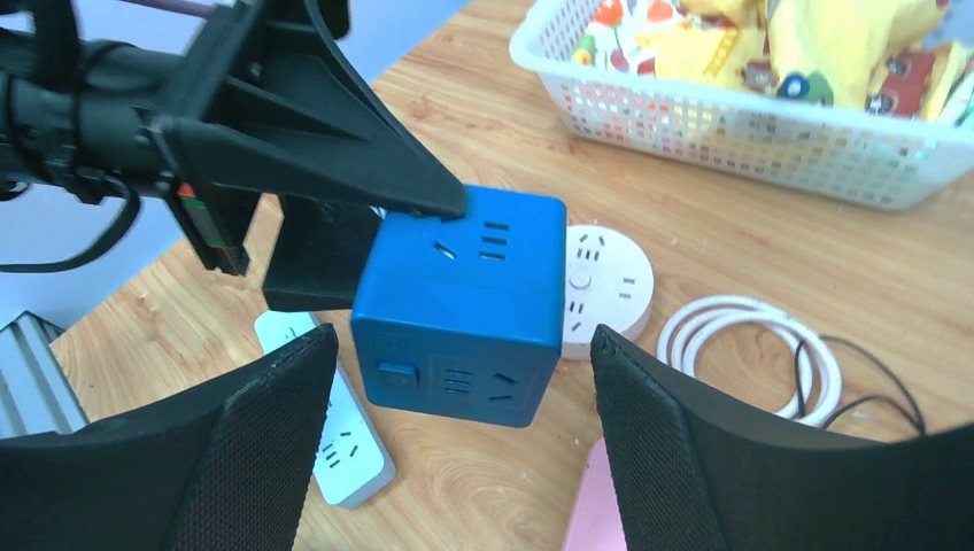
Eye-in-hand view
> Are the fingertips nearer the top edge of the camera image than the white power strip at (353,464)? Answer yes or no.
Yes
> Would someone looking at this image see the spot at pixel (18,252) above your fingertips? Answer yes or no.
Yes
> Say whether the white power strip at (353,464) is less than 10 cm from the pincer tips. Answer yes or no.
No
